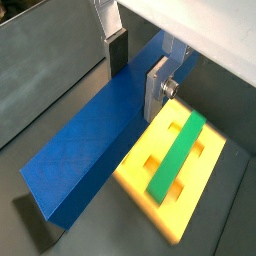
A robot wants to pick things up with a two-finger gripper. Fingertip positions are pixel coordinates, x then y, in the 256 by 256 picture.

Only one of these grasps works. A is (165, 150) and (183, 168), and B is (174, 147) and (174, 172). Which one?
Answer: A

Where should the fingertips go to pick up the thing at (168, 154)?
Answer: [[166, 146], [188, 165]]

